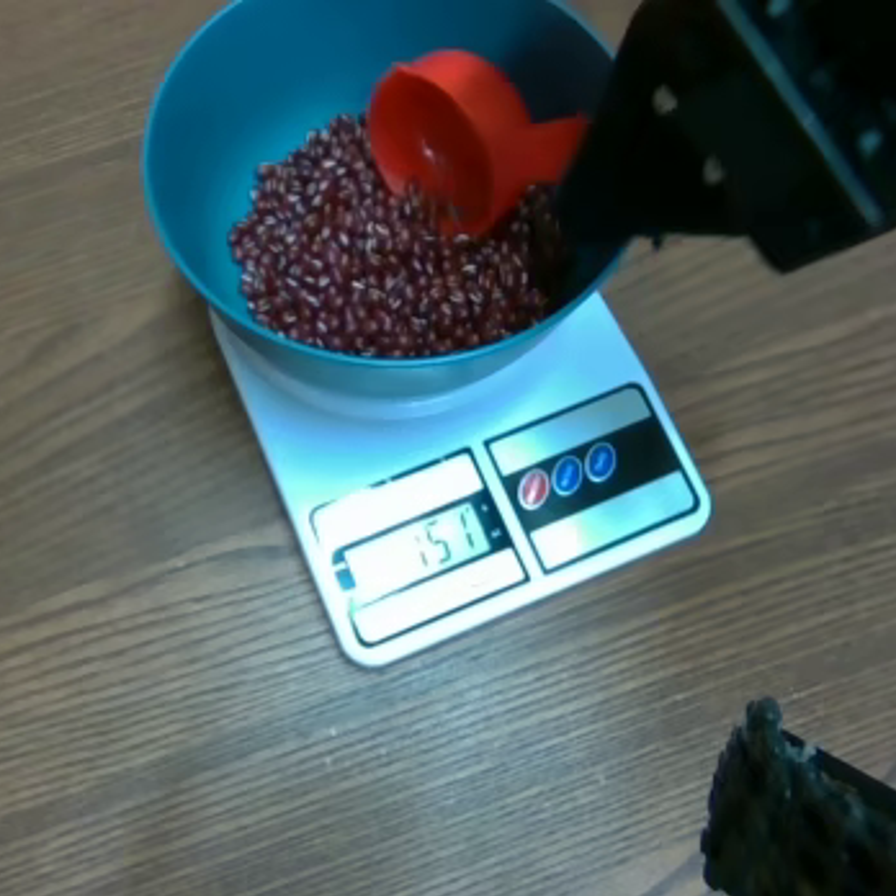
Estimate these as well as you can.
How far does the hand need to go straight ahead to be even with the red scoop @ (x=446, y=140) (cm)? 23.9
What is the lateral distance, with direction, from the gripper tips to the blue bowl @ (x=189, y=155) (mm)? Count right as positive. -52
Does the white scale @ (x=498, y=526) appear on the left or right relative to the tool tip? right
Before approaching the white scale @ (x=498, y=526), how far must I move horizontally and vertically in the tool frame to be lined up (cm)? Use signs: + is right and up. [6.3, -8.8]
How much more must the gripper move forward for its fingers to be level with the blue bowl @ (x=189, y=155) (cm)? 24.9
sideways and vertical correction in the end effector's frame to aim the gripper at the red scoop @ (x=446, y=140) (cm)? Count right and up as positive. [4.0, 4.6]
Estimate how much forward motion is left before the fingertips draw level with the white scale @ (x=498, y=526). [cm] 20.4
